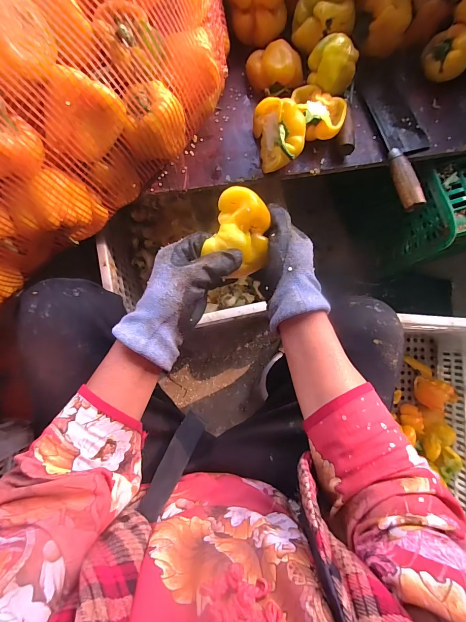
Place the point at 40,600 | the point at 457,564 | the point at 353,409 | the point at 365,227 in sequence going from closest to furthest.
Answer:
1. the point at 40,600
2. the point at 457,564
3. the point at 353,409
4. the point at 365,227

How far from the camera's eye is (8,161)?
0.310 m

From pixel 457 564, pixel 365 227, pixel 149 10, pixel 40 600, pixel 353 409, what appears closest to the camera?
pixel 40 600

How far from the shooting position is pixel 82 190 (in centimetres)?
37.7

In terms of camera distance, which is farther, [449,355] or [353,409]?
[449,355]

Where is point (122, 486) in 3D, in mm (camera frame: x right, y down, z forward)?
(-98, 156, 278)

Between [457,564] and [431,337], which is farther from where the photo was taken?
[431,337]

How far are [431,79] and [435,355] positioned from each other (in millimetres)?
654

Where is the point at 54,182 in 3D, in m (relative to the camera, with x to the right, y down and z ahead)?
(-0.200, -0.144, 0.348)

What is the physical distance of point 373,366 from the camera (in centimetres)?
38.6

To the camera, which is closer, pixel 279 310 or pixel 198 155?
pixel 279 310

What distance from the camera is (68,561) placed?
20.5 centimetres

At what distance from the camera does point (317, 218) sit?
0.865m

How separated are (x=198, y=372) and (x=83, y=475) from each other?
0.578m

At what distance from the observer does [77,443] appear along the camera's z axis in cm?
27.2

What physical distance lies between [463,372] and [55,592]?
903mm

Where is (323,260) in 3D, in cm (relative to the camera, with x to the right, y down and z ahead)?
(25.8, -14.2, 88.8)

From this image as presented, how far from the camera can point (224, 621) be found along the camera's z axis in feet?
0.534

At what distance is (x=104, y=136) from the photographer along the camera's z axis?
353 mm

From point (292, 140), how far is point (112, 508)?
495 mm

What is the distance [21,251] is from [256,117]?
39.6 cm

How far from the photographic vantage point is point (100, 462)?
0.933ft

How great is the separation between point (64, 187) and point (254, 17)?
41.9 centimetres
